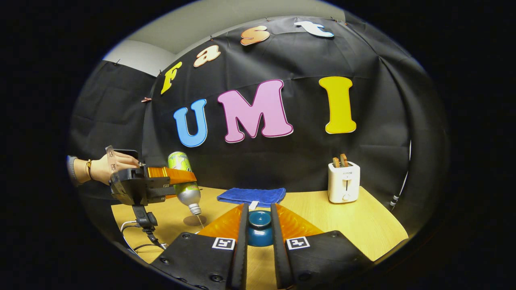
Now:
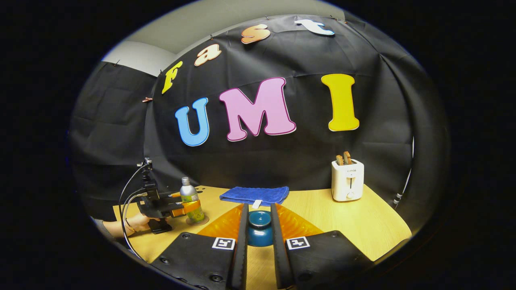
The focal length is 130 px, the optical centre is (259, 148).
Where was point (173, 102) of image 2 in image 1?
[172, 102]
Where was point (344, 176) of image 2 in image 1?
[340, 178]
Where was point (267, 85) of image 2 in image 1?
[265, 88]
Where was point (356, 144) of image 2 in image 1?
[353, 147]
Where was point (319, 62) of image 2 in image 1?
[317, 64]
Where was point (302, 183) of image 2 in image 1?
[299, 184]
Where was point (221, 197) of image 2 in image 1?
[218, 198]
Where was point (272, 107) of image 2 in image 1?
[270, 109]
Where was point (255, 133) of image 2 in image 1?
[253, 134]
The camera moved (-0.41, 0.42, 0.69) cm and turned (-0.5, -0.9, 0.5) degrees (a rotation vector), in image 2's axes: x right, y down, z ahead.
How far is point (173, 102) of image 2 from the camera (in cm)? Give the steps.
In image 1: (172, 102)
Lens distortion: too large to triangulate
Depth ≈ 88.3 cm
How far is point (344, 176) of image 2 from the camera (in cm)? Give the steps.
In image 1: (340, 178)
Lens distortion: too large to triangulate
Depth ≈ 40.0 cm
